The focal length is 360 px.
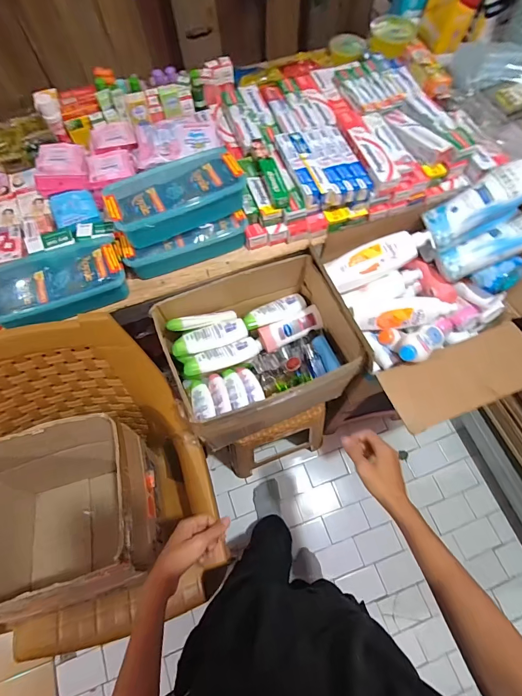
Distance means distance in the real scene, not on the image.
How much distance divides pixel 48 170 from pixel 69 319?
0.352 m

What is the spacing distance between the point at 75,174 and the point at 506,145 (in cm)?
96.3

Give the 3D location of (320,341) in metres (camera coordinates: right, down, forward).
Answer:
(0.143, -0.015, 0.853)

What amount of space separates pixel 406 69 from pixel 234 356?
0.814 meters

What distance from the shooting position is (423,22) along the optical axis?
948mm

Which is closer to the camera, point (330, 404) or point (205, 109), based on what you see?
point (205, 109)

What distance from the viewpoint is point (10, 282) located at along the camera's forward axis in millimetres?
685

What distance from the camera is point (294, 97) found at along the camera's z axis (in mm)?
879

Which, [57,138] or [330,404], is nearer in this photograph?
[57,138]

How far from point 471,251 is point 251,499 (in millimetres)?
1047

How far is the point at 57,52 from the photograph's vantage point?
2012 mm

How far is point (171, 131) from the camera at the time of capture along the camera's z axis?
2.557ft

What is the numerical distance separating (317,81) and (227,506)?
133.5 centimetres

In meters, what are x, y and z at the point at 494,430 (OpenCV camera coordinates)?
(0.780, 0.275, 1.194)

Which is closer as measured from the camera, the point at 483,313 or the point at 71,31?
the point at 483,313

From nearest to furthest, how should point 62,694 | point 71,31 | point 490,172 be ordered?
point 490,172, point 62,694, point 71,31

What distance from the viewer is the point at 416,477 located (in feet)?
4.368

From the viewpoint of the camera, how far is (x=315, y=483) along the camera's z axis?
132.1 cm

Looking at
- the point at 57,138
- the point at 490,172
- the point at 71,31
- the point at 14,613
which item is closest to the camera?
the point at 14,613

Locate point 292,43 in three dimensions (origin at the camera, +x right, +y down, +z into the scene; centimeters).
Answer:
(18.2, -176.3, 206.7)

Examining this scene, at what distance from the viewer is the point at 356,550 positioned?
1.244 m

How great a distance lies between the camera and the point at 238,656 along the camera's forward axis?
0.411 meters

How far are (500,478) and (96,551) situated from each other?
4.183ft
